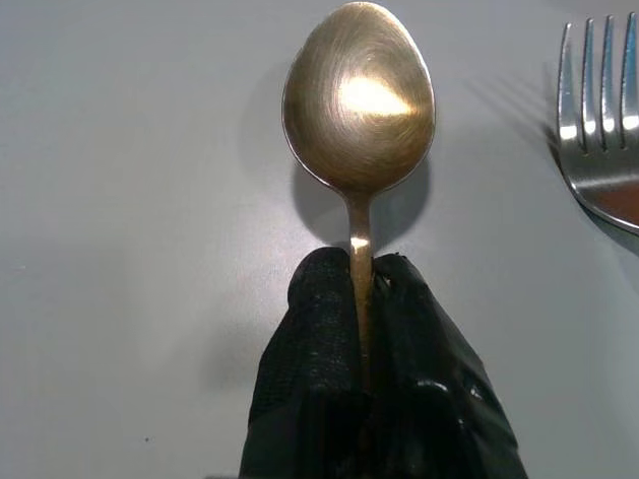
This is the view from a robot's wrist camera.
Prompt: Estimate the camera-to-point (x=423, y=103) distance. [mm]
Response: about 104 millimetres

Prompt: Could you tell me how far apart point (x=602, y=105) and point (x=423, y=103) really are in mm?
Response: about 64 millimetres

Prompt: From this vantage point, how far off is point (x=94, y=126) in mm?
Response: about 139 millimetres

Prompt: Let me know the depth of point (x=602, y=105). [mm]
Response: about 125 millimetres

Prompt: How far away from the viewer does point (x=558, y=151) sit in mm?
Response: about 126 millimetres

